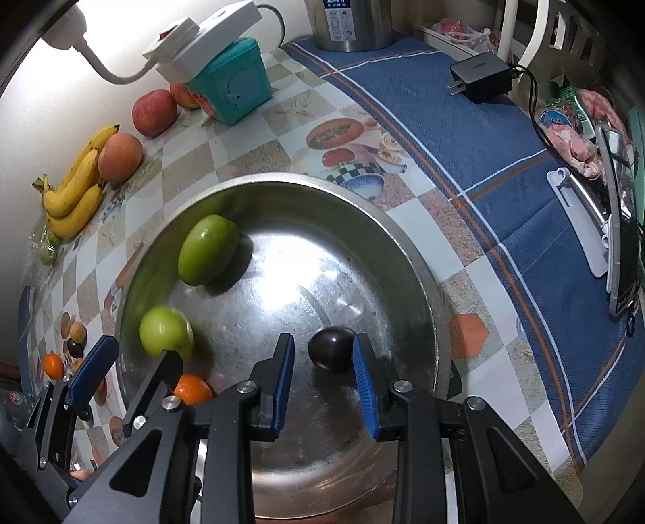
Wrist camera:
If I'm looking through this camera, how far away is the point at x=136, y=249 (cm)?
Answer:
That's 20.6 centimetres.
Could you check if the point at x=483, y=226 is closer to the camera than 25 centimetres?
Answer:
yes
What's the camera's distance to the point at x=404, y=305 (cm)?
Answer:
Roughly 13.2 centimetres.
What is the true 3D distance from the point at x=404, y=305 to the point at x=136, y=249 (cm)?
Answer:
Straight line: 25.6 centimetres.
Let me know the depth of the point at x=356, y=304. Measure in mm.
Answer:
The depth is 154 millimetres.
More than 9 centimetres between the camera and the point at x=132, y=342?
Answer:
yes
